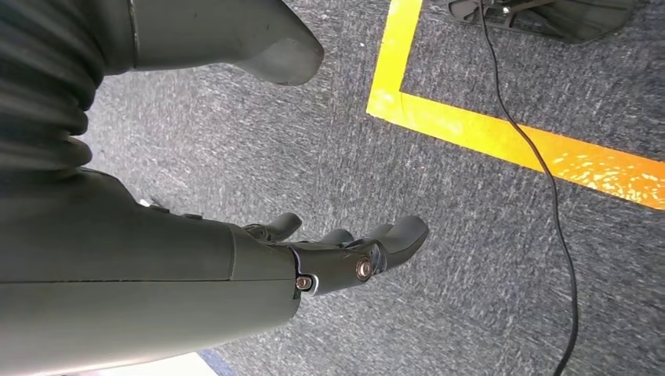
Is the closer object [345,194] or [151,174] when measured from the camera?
[345,194]

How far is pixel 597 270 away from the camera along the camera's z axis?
37.4cm

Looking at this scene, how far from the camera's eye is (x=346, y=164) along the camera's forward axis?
508mm

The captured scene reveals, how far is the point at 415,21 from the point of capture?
1.403ft

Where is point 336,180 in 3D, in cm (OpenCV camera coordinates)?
(0.5, -0.7, 52.0)

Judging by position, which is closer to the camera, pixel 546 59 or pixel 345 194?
pixel 546 59

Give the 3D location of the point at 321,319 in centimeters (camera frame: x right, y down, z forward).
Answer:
(-2.1, 22.2, 57.8)

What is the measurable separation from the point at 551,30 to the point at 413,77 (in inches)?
5.97

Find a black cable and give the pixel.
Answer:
[555, 199]

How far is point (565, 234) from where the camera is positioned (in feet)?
1.26

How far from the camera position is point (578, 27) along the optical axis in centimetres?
33.6

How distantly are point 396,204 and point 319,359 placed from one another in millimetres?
312

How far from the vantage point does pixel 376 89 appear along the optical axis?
46.8 centimetres

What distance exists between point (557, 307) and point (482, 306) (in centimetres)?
8.1

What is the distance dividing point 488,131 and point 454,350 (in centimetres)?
29.2

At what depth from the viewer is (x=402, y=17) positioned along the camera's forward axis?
434 mm

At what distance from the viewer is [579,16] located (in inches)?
13.07
